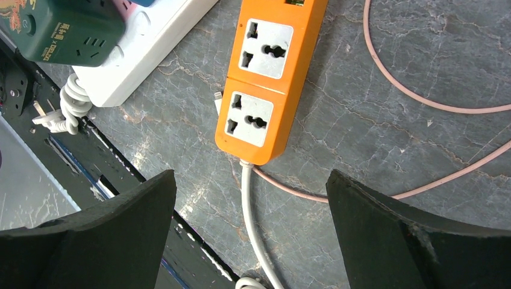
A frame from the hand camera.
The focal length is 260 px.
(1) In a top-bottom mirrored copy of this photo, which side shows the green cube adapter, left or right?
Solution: left
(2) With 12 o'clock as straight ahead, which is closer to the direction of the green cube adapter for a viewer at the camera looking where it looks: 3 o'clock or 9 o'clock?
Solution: 9 o'clock
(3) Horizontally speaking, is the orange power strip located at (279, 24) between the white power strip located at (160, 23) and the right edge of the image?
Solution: yes
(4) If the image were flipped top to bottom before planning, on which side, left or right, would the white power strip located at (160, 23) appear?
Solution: left
